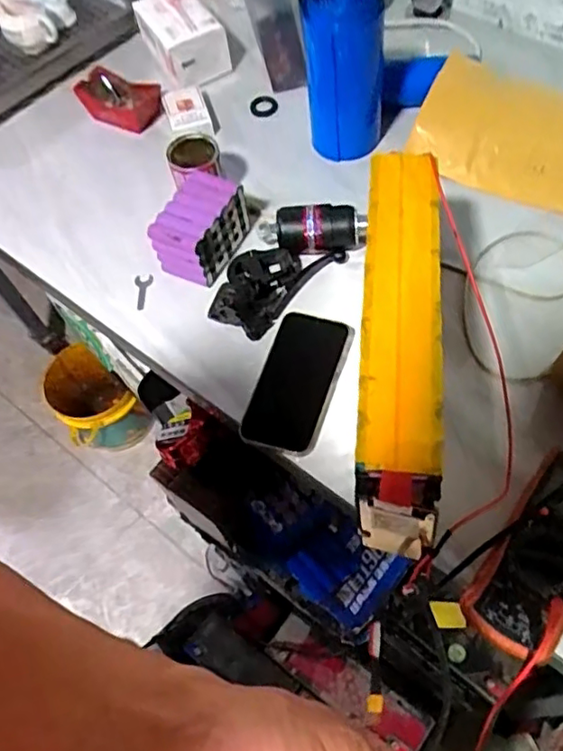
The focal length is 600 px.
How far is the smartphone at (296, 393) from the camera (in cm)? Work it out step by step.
Opposite edges: (319, 318), (272, 450)
Actual span across the view ≈ 15.1 cm
Span in pixels = √((319 − 272)² + (450 − 318)²) = 140 px
Distance from the camera = focal length × actual span ÷ span in pixels = 600 × 15.1 ÷ 140 = 64.7 cm
